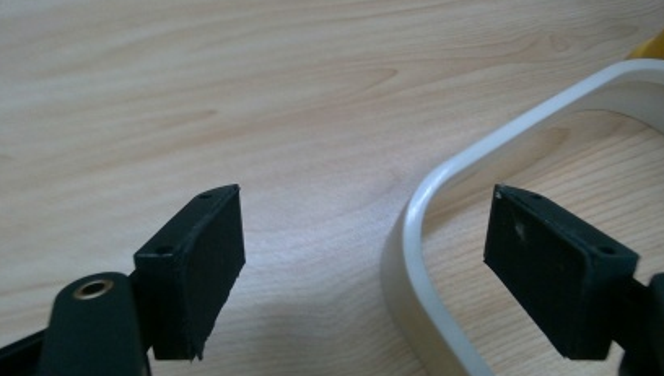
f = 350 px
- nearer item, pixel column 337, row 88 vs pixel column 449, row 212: pixel column 449, row 212
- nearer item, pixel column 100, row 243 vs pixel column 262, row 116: pixel column 100, row 243
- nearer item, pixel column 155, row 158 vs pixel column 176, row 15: pixel column 155, row 158
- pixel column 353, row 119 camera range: 6.9 inches
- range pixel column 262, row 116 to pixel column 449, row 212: 3.9 inches
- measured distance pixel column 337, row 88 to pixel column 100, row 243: 5.1 inches
